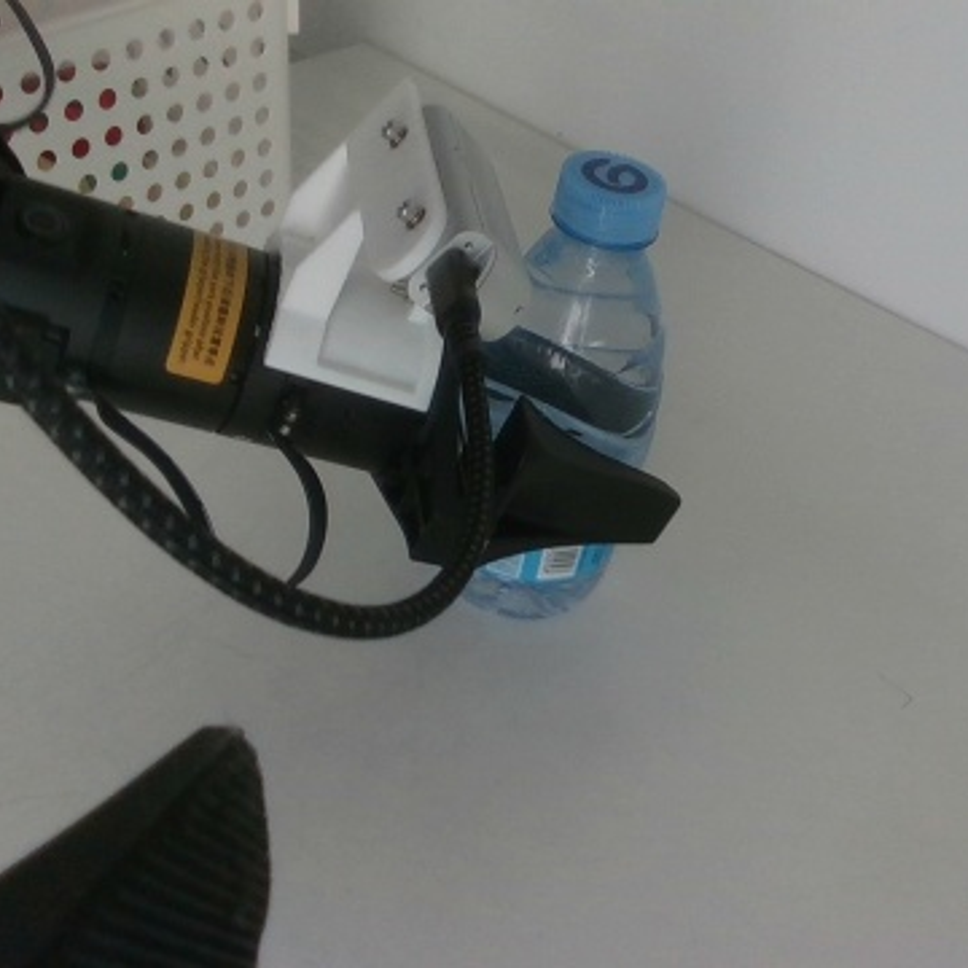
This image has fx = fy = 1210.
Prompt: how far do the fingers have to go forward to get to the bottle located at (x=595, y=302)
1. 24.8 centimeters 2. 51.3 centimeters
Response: 1. 24.8 centimeters

